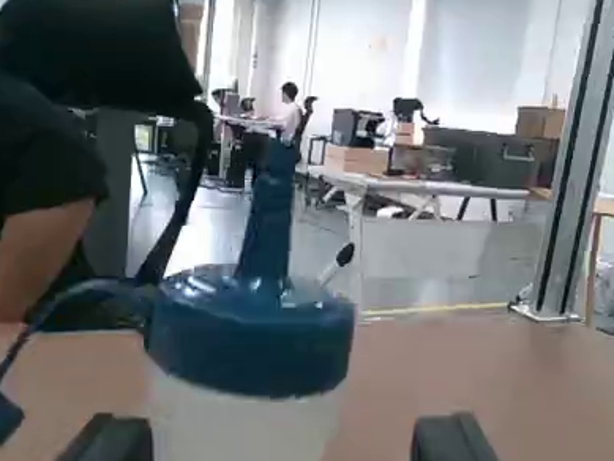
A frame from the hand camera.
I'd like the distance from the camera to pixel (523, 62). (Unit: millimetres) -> 4578mm.
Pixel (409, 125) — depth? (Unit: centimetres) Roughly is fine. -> 487cm.
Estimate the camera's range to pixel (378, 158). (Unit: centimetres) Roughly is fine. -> 244cm.
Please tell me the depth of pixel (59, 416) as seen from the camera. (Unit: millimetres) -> 391mm.
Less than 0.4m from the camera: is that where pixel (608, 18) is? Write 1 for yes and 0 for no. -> 0
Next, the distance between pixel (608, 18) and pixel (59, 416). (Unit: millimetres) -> 671mm.
